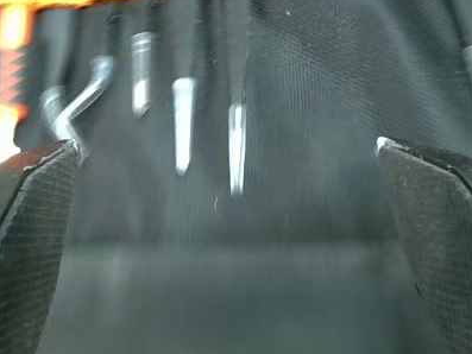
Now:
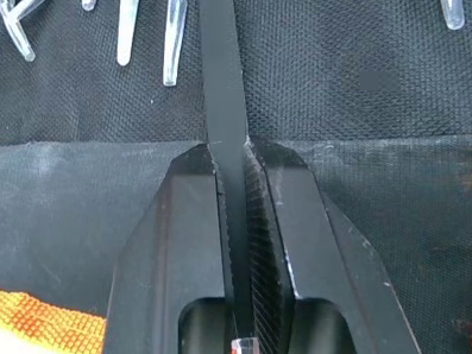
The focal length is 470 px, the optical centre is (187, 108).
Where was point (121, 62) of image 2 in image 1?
[181, 167]
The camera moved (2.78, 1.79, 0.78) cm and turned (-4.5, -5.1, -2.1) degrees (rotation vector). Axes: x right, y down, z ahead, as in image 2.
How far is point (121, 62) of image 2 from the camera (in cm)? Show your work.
In image 1: (181, 167)
Lens distortion: small
Without the rotation = (181, 167) rotated by (4.5, 5.1, 2.1) degrees = (221, 130)
Parallax in x = 221 - 121 = 100 px
Pixels from centre = 221 - 187 = 34 px
Depth = (focal length * move right - pixels from centre * move ahead) / parallax = (470 * 2.78 - 34 * 0.78) / 100 = (1306.6 - 26.52) / 100 = 1280.08 / 100 = 12.8 cm
